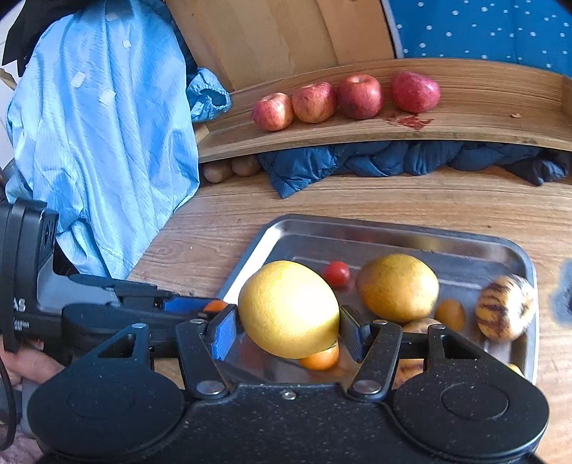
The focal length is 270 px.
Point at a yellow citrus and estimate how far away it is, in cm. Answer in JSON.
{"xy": [289, 309], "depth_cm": 12.0}
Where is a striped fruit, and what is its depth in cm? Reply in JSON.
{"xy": [506, 307], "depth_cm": 13.7}
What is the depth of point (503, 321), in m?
0.137
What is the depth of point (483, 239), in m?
0.211
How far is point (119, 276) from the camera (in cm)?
39.8
